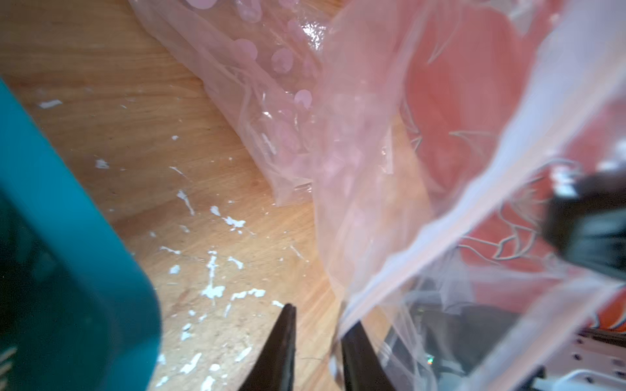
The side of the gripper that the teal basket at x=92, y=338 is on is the left.
